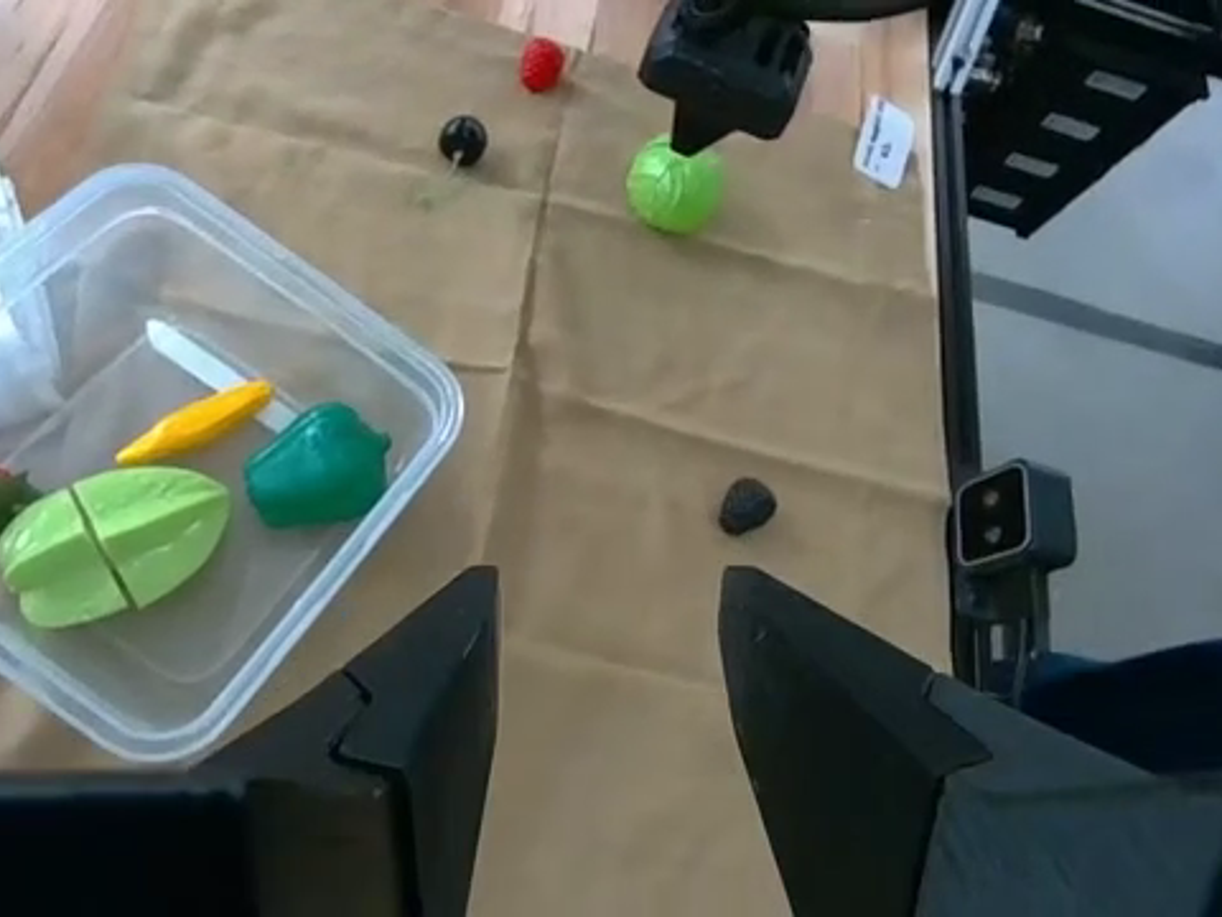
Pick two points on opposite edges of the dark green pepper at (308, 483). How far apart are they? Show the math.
Real span ≈ 5.4 cm
Edge pixels: (265, 520), (372, 430)
Span in pixels = √((372 − 265)² + (520 − 430)²) = 140 px
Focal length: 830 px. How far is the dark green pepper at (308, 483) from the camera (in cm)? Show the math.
Depth = focal length × real span / span in pixels = 830 × 5.4 / 140 = 32.0 cm
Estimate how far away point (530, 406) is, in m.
0.387
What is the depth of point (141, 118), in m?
0.404
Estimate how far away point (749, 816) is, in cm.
33.8
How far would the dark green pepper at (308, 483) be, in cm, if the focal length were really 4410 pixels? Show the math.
Depth = focal length × real span / span in pixels = 4410 × 5.4 / 140 = 170.1 cm
